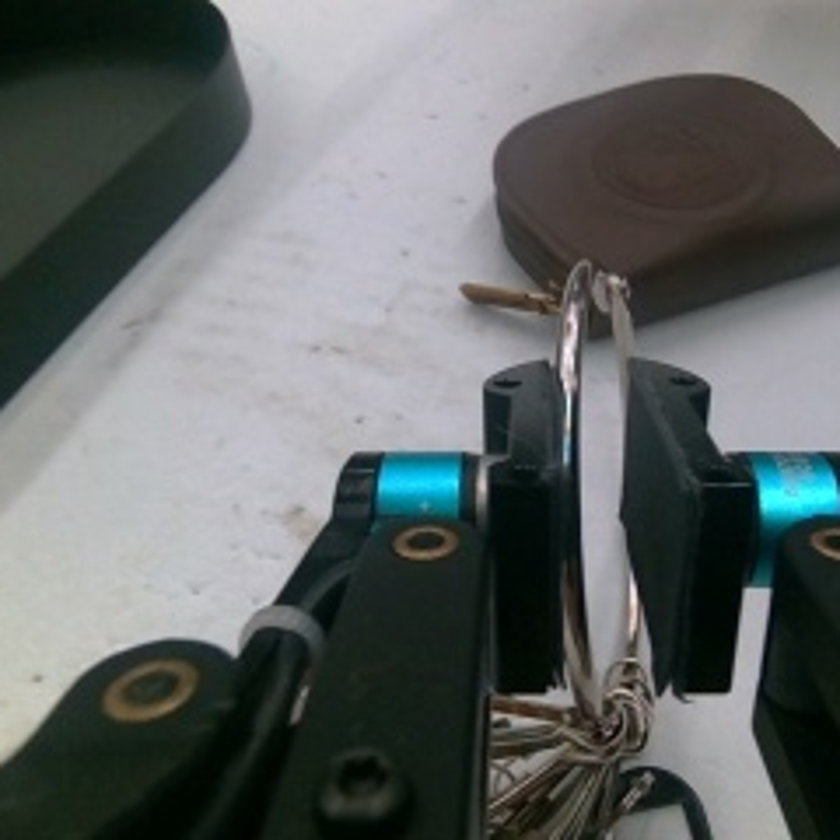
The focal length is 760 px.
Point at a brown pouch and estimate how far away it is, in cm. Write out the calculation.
Pixel: (673, 180)
Edge pixels: (505, 243), (831, 146)
Size in the image = sqrt((831 - 505)**2 + (243 - 146)**2) = 340 px
Actual size ~ 10.6 cm
Distance from the camera = focal length * actual size / size in the image = 760 * 10.6 / 340 = 23.7 cm
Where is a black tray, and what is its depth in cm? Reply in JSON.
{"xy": [8, 131], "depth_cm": 29.6}
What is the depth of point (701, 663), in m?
0.084
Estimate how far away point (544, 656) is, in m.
0.084
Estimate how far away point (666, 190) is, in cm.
22.3
